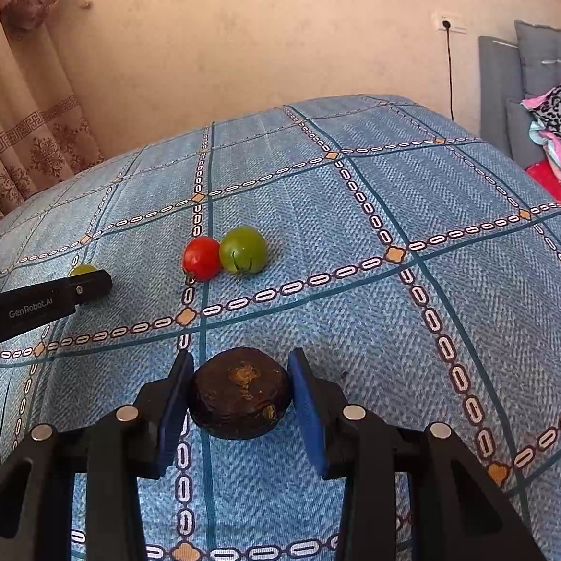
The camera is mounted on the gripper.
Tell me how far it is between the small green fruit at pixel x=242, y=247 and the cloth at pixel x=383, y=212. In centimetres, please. 9.8 cm
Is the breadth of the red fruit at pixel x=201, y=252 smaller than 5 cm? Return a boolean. true
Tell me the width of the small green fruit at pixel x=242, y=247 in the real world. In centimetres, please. 2.7 cm
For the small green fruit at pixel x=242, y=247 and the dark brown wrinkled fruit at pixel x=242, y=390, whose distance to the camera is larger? the small green fruit
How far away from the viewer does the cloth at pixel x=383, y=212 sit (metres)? 0.176 m
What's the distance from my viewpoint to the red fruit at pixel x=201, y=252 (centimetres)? 17.3 cm
